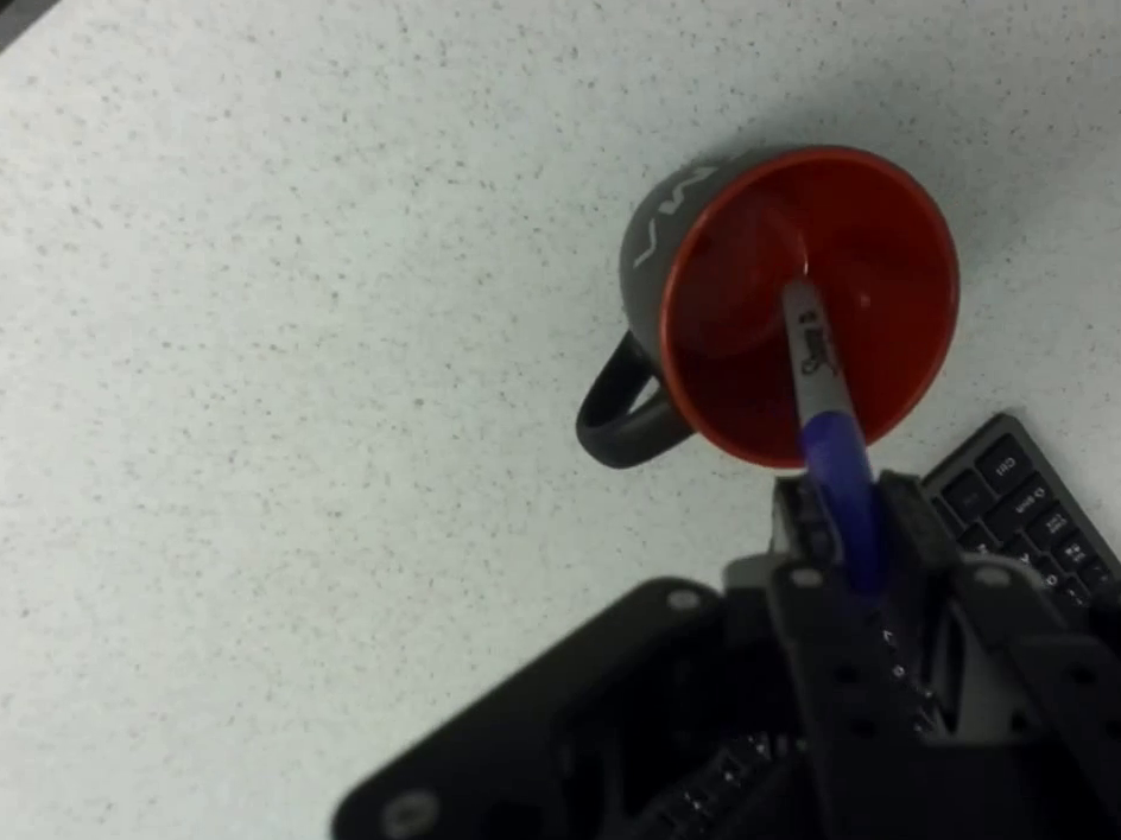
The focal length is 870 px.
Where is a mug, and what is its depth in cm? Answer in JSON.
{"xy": [772, 215], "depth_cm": 29.2}
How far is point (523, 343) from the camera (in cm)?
30.6
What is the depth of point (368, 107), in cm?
26.6
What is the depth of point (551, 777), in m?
0.090
